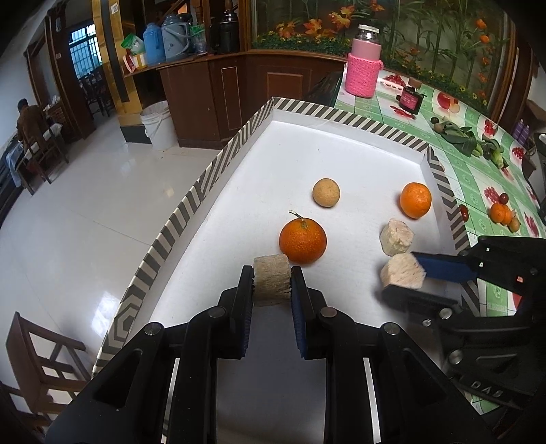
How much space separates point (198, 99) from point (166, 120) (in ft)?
1.307

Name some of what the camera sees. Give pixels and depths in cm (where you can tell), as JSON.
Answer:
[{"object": "wooden chair", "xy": [44, 362]}, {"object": "green fruit-print tablecloth", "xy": [478, 178]}, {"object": "pink knitted-sleeve flask", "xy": [363, 65], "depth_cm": 33.4}, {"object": "stemmed orange", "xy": [303, 240], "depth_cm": 12.6}, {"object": "small dark box", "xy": [411, 99], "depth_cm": 35.5}, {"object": "white tray", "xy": [307, 137], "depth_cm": 24.5}]

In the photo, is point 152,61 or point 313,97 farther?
point 152,61

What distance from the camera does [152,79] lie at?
1290 millimetres

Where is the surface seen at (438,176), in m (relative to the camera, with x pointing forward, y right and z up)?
(0.183, 0.195, 0.055)

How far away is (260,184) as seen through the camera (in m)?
0.190

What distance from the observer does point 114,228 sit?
1.101m

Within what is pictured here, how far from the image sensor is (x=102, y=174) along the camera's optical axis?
144.6cm

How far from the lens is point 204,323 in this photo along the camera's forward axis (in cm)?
7.1

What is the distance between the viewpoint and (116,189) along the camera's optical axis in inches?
51.95

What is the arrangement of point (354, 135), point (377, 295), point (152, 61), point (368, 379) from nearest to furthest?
point (368, 379), point (377, 295), point (354, 135), point (152, 61)

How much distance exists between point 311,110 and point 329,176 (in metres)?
0.105

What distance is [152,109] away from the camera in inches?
55.03

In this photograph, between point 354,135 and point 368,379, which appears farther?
point 354,135

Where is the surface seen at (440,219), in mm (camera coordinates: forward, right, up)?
(167, 177, 4)

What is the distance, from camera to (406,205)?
16.5cm

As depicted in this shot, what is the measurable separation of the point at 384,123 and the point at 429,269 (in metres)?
0.319

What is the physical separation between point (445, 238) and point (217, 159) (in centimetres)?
22.1
